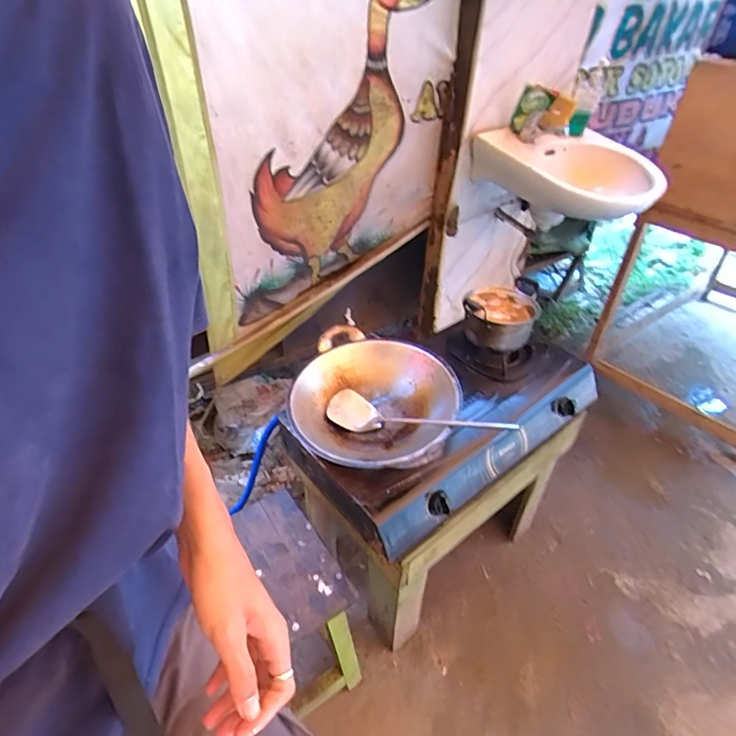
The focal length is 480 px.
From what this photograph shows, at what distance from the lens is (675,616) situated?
1.346 meters

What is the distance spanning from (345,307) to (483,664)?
115.0 cm

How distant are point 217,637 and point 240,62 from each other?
100.1cm

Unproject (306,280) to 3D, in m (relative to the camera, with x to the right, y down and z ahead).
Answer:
(-0.171, -0.244, 1.346)

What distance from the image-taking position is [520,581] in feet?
4.576

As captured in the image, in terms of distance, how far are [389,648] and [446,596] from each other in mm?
209

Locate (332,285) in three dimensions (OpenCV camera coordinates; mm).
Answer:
(-105, -245, 1432)

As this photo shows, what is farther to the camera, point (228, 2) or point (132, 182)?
point (228, 2)

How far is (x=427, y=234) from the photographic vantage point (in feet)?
5.185

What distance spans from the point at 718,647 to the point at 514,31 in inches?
67.22

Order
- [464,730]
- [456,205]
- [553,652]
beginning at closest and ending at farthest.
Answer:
[464,730], [553,652], [456,205]

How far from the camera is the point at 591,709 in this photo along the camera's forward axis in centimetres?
114.6

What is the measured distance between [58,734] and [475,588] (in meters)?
1.176

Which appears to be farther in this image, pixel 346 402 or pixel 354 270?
pixel 354 270

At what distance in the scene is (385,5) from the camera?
3.576 feet

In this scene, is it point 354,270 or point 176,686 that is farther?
point 354,270

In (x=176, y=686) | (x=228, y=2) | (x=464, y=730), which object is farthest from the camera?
(x=464, y=730)

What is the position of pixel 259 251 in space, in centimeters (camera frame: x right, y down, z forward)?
(-26.7, -28.8, 118.8)

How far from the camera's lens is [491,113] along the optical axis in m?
1.332

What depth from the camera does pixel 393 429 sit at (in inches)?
37.81

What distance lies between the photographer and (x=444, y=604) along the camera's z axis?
1320 millimetres

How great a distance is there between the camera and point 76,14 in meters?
0.235

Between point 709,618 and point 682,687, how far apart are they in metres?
0.230
